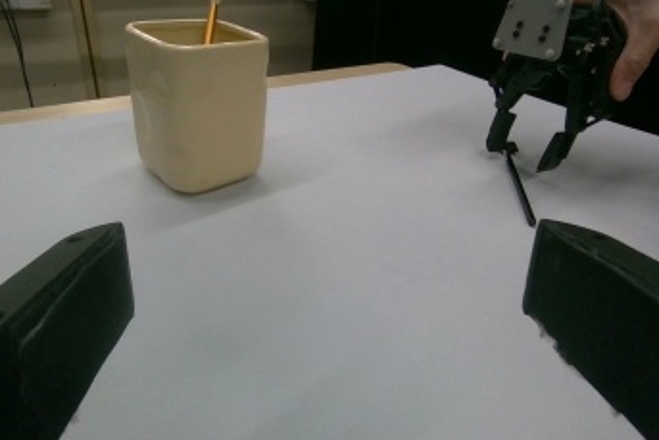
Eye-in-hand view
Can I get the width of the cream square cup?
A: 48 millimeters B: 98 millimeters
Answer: B
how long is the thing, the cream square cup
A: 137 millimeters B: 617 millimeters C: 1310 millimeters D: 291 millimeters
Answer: A
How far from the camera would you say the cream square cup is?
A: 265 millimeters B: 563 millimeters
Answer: A
